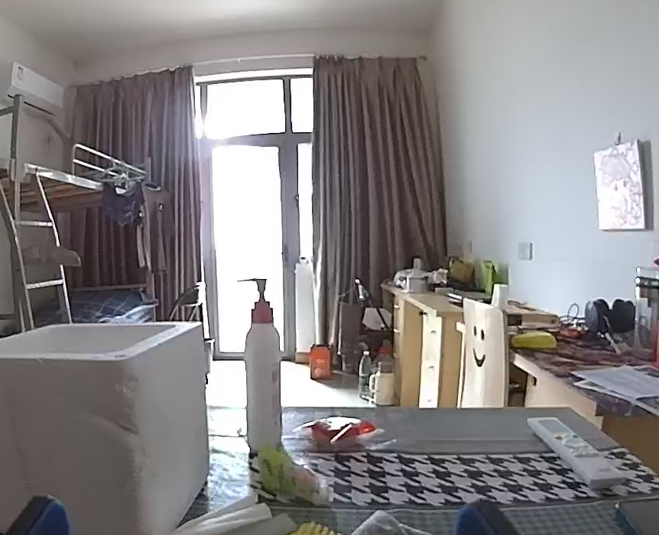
depth check: pixel x=502, y=303 vs pixel x=212, y=105, which is farther
=> pixel x=212, y=105
distance from camera to pixel x=332, y=115 (meters)? Roughly is fine.
=> 3.9
Can you tell how far pixel x=641, y=171 is from the camera (meters)? Roughly is fine.
=> 1.3
